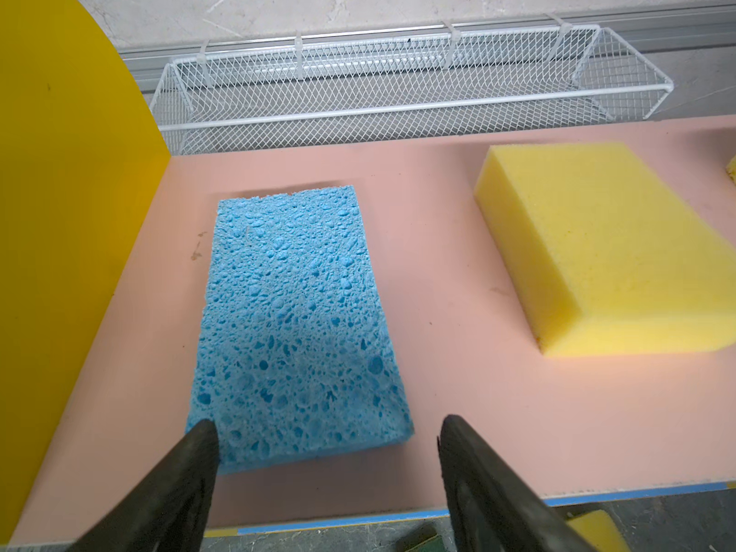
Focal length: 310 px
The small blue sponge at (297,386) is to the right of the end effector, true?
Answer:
No.
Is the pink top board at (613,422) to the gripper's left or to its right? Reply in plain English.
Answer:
From the hand's current position, the pink top board at (613,422) is to the right.
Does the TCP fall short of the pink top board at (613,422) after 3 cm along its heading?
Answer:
No.
